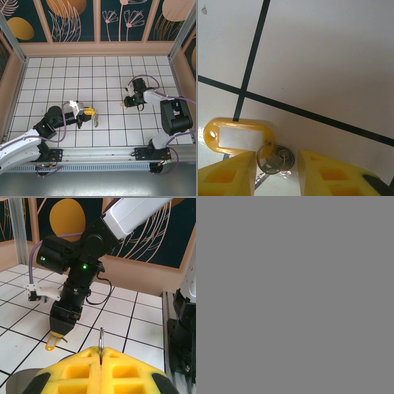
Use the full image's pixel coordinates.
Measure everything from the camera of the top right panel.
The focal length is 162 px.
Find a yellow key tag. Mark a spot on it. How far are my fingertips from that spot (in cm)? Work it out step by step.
Where the fingertips would meet: at (276, 159), depth ≈ 9.3 cm
Yellow key tag: at (239, 136), depth ≈ 10.3 cm
Ahead = object depth − fingertip depth = 10.3 − 9.3 = 1.0 cm
Right of the fingertips ≈ -2.4 cm
Down from the fingertips ≈ -1.0 cm
Total distance = √(ahead² + right² + down²) = √(1.0² + (-2.4)² + (-1.0)²) = 2.8 cm
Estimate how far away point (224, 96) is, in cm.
10.3
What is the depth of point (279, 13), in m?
0.089
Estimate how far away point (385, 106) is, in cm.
8.5
